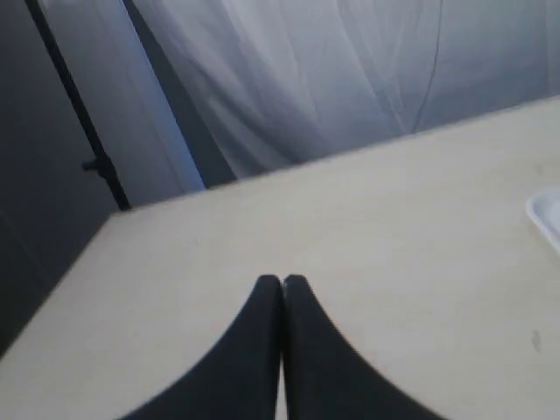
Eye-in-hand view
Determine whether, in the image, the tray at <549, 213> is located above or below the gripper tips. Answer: above
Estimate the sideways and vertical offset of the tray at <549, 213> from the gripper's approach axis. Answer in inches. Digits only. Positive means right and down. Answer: 10.4, 3.9
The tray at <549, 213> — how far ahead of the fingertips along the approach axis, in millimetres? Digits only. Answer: 291
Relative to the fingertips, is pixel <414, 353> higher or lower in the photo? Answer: lower
